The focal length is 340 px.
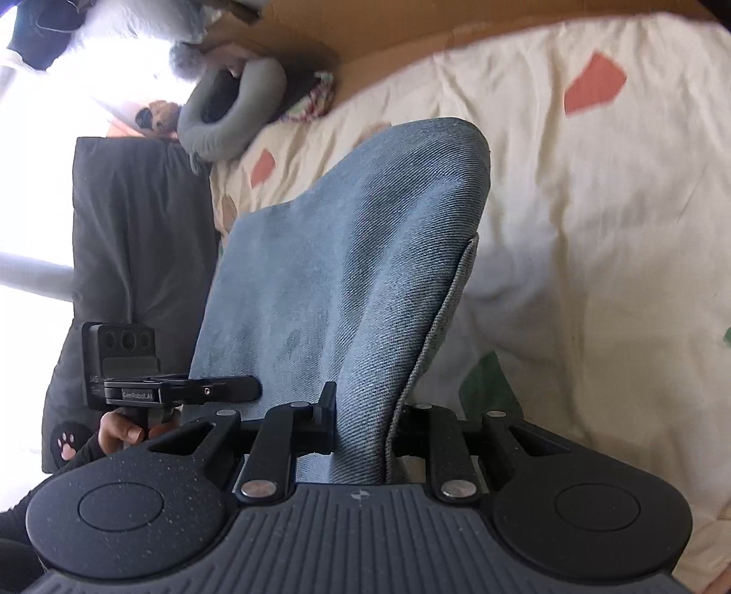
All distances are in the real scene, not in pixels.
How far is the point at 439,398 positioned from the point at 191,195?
707 millimetres

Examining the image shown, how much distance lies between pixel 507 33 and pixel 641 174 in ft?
0.850

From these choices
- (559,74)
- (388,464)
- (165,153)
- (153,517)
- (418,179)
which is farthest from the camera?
(165,153)

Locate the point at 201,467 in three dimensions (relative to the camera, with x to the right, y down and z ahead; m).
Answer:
(-0.034, 0.032, 0.059)

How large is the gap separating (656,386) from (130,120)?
1094 mm

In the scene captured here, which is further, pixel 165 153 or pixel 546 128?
pixel 165 153

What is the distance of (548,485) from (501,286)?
223mm

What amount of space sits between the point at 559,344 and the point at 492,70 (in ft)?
0.962

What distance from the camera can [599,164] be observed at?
7.88 inches

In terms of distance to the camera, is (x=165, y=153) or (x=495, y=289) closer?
(x=495, y=289)

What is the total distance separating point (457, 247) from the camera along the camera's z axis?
10.1cm

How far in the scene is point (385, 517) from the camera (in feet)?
0.163

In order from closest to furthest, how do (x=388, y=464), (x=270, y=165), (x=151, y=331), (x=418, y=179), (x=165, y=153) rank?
(x=388, y=464), (x=418, y=179), (x=151, y=331), (x=270, y=165), (x=165, y=153)

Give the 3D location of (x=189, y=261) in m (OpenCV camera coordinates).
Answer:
(-0.423, -0.120, 0.732)

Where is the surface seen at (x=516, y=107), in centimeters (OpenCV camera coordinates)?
(14.2, -19.4, 26.0)

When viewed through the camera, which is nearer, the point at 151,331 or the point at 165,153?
the point at 151,331

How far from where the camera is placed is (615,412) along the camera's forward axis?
6.78 inches

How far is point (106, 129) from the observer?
24.13 inches

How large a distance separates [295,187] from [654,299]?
0.522 metres

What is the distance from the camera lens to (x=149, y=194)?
64.6cm

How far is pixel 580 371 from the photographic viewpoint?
0.197 m

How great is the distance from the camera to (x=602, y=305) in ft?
0.635

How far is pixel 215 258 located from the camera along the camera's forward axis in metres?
0.772
